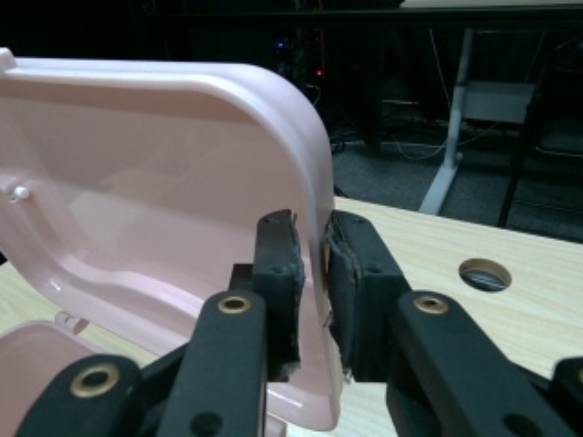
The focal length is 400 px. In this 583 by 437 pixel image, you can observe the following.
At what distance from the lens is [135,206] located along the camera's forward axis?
18.1 cm

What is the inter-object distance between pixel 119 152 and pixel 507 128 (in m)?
2.058

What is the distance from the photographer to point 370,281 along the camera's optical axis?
0.072 meters

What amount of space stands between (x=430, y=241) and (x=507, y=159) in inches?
62.11

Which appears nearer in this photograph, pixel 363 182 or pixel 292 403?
pixel 292 403

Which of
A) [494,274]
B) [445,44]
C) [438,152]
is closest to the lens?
[494,274]

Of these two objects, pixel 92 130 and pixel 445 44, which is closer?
pixel 92 130

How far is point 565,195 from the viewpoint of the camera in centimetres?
154.8

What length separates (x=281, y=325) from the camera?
0.074 meters

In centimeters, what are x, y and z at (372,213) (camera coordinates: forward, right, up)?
(51.6, 10.4, 0.6)

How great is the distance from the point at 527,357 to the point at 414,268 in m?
0.131

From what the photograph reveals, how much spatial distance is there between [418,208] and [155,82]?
1.571 meters

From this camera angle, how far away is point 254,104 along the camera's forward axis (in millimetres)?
84

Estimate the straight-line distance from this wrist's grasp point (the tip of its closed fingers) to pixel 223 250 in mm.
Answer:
67

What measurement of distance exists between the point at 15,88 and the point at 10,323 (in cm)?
36.6

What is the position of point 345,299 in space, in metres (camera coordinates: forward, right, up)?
(0.080, 0.011, -0.016)

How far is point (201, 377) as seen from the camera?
51 millimetres

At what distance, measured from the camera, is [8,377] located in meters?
0.241

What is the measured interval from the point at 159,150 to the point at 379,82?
4.866 feet

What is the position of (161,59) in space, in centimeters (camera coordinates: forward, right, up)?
(141.9, -47.5, 58.1)

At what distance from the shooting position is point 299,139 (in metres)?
0.089

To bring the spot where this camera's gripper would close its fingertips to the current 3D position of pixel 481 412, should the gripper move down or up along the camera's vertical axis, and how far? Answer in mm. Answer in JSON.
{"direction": "down", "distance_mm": 16}

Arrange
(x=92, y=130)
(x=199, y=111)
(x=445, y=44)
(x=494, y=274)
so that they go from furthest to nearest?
(x=445, y=44) → (x=494, y=274) → (x=92, y=130) → (x=199, y=111)

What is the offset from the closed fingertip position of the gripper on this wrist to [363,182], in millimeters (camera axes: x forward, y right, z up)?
(1649, 311, 163)

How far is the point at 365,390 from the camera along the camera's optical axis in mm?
325

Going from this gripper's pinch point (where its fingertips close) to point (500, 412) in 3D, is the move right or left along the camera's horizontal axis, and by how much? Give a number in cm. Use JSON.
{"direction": "right", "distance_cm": 2.0}

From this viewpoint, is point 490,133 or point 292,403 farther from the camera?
point 490,133
